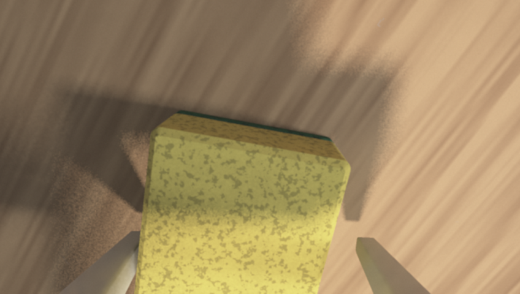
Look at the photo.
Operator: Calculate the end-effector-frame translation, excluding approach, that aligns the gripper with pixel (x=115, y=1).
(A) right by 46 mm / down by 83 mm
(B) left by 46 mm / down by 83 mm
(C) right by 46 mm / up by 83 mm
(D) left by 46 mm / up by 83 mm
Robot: D
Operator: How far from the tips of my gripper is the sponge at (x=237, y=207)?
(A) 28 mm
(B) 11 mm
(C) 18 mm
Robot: A
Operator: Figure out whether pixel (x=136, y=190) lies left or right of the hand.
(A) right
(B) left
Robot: B
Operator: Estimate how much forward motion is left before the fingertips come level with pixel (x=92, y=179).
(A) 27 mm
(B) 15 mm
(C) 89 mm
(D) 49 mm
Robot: B
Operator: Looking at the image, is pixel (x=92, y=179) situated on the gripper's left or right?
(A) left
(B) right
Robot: A
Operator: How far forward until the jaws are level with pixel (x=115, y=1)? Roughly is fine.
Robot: 15 mm
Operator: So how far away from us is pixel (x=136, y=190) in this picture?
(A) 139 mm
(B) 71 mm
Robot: A
